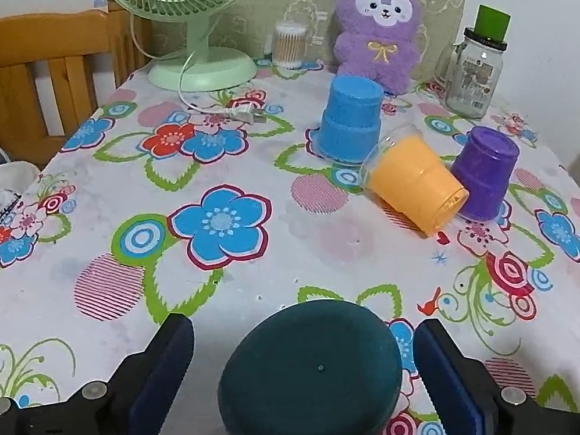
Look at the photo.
### Does the purple cup at <487, 173> fail to be farther from the lens than the purple plush toy?
(A) yes (B) no
(A) yes

### Were the dark teal cup at <310, 392> swapped with the purple cup at <487, 173>, would the dark teal cup at <310, 392> move toward the right side of the frame?
(A) yes (B) no
(A) yes

### Which would a tape measure from the camera show a bigger reading for, the purple cup at <487, 173> or the purple plush toy?
(A) the purple plush toy (B) the purple cup
(A) the purple plush toy

### Wiping the photo from its right edge toward its left edge, which gets reached sooner, the purple cup at <487, 173> or the purple plush toy?
(A) the purple plush toy (B) the purple cup
(B) the purple cup

### If the camera swivels sideways, in which direction, left or right, is the purple plush toy lost before it is ever centred?
(A) right (B) left
(B) left

